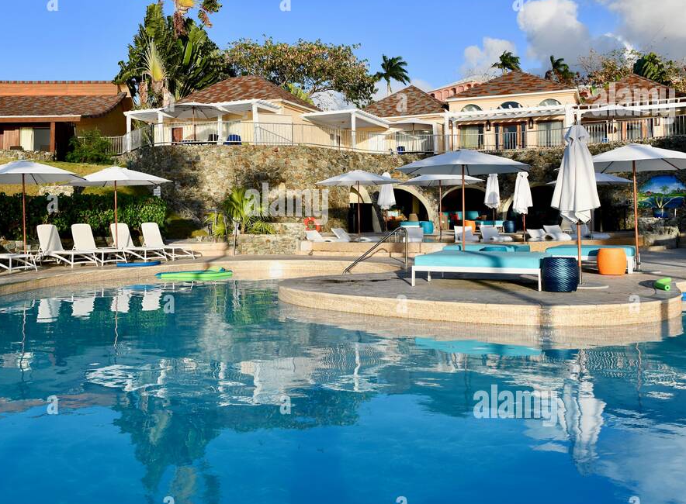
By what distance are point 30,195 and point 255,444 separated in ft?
64.6

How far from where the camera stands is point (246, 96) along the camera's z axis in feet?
100

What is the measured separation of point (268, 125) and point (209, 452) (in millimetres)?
25291

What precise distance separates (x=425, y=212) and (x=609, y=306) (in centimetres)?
2395

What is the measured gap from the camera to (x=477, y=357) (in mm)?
7601

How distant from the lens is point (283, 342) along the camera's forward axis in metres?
8.42

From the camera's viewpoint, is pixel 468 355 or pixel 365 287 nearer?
pixel 468 355

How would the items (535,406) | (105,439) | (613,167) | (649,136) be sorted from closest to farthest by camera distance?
(105,439), (535,406), (613,167), (649,136)

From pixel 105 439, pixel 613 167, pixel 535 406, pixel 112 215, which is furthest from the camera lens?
pixel 112 215

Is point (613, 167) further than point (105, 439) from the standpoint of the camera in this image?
Yes

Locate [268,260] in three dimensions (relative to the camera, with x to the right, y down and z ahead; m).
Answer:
(-2.02, 0.24, 17.05)

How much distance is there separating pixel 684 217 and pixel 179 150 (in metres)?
20.7

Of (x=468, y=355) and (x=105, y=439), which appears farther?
(x=468, y=355)

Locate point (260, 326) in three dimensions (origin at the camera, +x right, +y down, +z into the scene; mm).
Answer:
(-1237, 1115, 9496)

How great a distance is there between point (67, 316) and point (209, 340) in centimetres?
313

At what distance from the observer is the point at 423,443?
504 cm

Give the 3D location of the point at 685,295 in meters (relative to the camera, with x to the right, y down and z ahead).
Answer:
(5.77, 0.74, 11.43)

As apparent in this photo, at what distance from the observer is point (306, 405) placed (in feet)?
19.2

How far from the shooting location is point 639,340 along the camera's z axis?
8415 millimetres

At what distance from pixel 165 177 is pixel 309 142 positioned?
7711 millimetres

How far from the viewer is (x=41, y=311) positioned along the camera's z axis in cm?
1059

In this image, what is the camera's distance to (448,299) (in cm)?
962

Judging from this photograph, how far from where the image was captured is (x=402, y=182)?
67.0 ft
